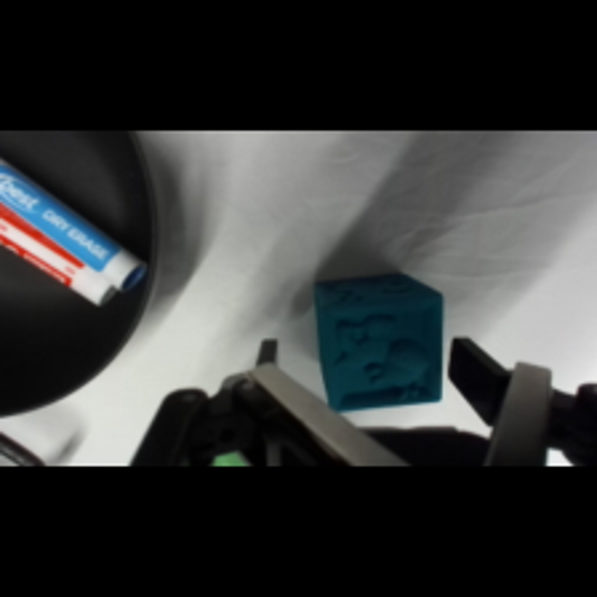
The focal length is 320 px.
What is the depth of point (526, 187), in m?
0.18
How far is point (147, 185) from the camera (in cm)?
11.7
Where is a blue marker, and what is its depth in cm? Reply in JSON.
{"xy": [22, 195], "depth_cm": 15.2}
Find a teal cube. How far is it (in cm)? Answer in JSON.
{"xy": [379, 339], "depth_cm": 15.0}
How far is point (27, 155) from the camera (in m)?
0.17
